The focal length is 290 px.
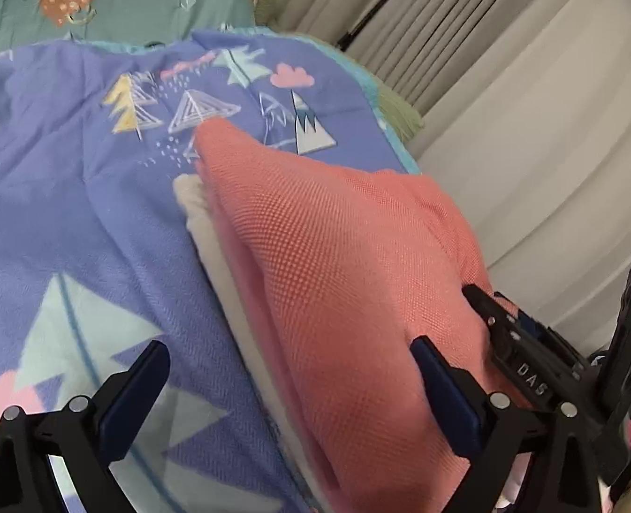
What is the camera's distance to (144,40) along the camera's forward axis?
1.523ft

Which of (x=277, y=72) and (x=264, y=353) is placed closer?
(x=264, y=353)

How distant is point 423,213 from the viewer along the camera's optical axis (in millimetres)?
202

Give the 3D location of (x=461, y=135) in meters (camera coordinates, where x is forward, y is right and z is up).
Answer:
(0.636, 0.386, 0.311)

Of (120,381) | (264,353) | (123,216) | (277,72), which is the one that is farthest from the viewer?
(277,72)

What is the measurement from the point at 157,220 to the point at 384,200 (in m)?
0.161

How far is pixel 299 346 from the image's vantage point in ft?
0.333

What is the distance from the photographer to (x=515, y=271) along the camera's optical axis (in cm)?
64.0

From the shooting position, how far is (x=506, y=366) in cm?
12.2

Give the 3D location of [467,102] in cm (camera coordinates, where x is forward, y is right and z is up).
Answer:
(60.4, 40.8, 40.3)

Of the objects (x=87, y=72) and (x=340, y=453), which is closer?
(x=340, y=453)

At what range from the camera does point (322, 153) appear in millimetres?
414

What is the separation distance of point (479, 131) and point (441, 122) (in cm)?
10.8

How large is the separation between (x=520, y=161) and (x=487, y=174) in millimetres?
105

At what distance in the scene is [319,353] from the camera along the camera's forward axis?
98 mm

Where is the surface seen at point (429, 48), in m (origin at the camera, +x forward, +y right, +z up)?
(0.621, 0.342, 0.594)

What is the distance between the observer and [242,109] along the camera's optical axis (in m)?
0.346

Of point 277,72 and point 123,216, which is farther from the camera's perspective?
point 277,72

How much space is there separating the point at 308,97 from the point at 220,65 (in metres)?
0.151

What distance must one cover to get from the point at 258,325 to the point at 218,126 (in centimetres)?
12.5

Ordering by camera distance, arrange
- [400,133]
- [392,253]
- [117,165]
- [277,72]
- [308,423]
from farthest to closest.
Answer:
1. [400,133]
2. [277,72]
3. [117,165]
4. [392,253]
5. [308,423]

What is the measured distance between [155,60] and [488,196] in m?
0.788

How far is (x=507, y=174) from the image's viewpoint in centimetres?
59.3
